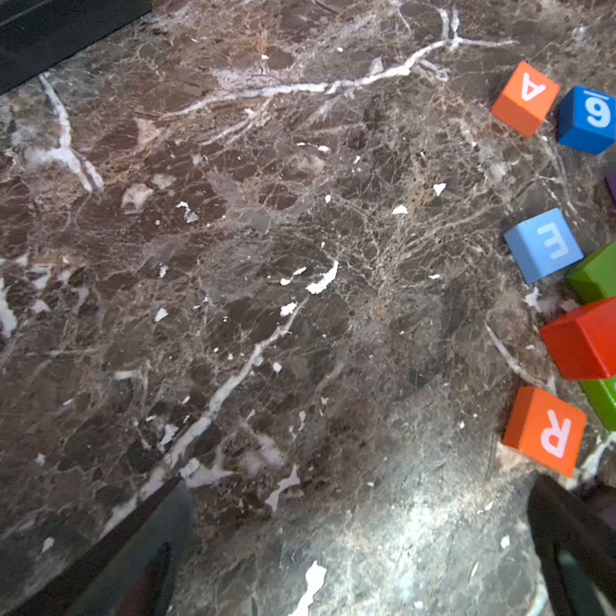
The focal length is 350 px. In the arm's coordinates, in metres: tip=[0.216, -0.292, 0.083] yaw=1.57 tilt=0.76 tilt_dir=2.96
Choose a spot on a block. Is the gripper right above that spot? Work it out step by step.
Block: at (545, 428)
Going straight down, the gripper lands at: (333, 457)
Error right in the picture ≈ 0.098 m
Error up in the picture ≈ 0.011 m
Picture right, in the arm's axes = (cos(yaw), sin(yaw)) = (cos(1.57), sin(1.57)) = (0.001, 1.000)
Picture up, in the arm's axes = (-sin(yaw), cos(yaw)) = (-1.000, 0.001)
Move = error right * picture right + error up * picture up = 0.098 * (0.001, 1.000) + 0.011 * (-1.000, 0.001) = (-0.011, 0.098) m
New position = tip + move = (0.216, -0.292) + (-0.011, 0.098) = (0.205, -0.194) m
Distance to move = sqrt((-0.011)^2 + 0.098^2) = 0.099 m
Lined up (within 0.02 m)? 0.099 >= 0.02, so no
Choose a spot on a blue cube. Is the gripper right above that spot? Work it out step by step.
Blue cube: at (542, 242)
Going straight down, the gripper lands at: (333, 457)
Error right in the picture ≈ 0.108 m
Error up in the picture ≈ 0.100 m
Picture right, in the arm's axes = (cos(yaw), sin(yaw)) = (cos(1.57), sin(1.57)) = (0.001, 1.000)
Picture up, in the arm's axes = (-sin(yaw), cos(yaw)) = (-1.000, 0.001)
Move = error right * picture right + error up * picture up = 0.108 * (0.001, 1.000) + 0.100 * (-1.000, 0.001) = (-0.100, 0.108) m
New position = tip + move = (0.216, -0.292) + (-0.100, 0.108) = (0.116, -0.184) m
Distance to move = sqrt((-0.100)^2 + 0.108^2) = 0.147 m
Lined up (within 0.02 m)? 0.147 >= 0.02, so no
